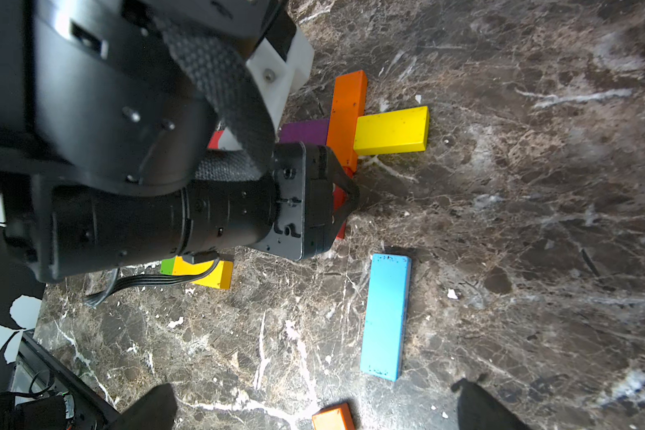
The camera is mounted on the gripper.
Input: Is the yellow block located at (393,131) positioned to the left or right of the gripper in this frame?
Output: Right
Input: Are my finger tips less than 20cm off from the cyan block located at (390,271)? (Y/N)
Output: Y
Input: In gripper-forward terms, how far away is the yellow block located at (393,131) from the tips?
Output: Roughly 7.3in
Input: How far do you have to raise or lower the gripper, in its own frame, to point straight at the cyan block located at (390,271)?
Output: Down 1.2in
